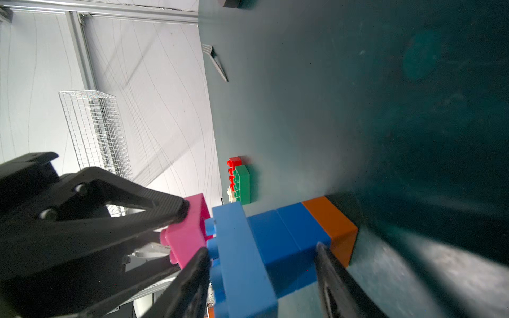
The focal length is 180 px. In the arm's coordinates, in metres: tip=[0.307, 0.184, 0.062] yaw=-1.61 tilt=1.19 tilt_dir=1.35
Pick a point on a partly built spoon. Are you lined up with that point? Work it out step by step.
Partly built spoon: pixel (278, 242)
Spot straight below the gripper: (338, 231)
Offset right in the picture ≈ 0.005 m, after correcting for the viewing angle (in raw pixels, the point is left of the landing spot)
Offset up in the picture ≈ 0.010 m, after correcting for the viewing angle (in raw pixels, the point is below the landing spot)
Picture right, in the arm's axes = (cos(yaw), sin(yaw)) = (cos(-1.61), sin(-1.61)) = (-0.039, -0.999)
Picture up, in the arm's axes = (-sin(yaw), cos(yaw)) = (0.999, -0.039)
Move = offset right × picture right + offset up × picture up = 0.005 × (-0.039, -0.999) + 0.010 × (0.999, -0.039) = (0.010, -0.005) m
Target = tip + move = (0.307, 0.184) + (0.010, -0.005) = (0.317, 0.179) m
Distance to move = √(0.010² + (-0.005)²) = 0.011 m
Lined up (within 0.02 m)? 0.011 < 0.02, so yes
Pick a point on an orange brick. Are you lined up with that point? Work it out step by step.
Orange brick: pixel (334, 222)
Spot straight below the gripper: (338, 231)
Offset right in the picture ≈ 0.005 m, after correcting for the viewing angle (in raw pixels, the point is left of the landing spot)
Offset up in the picture ≈ 0.012 m
Picture right, in the arm's axes = (cos(yaw), sin(yaw)) = (cos(-1.61), sin(-1.61)) = (-0.039, -0.999)
Picture up, in the arm's axes = (-sin(yaw), cos(yaw)) = (0.999, -0.039)
Move = offset right × picture right + offset up × picture up = 0.005 × (-0.039, -0.999) + 0.012 × (0.999, -0.039) = (0.012, -0.005) m
Target = tip + move = (0.307, 0.184) + (0.012, -0.005) = (0.319, 0.179) m
Distance to move = √(0.012² + (-0.005)²) = 0.013 m
Lined up (within 0.02 m)? 0.013 < 0.02, so yes
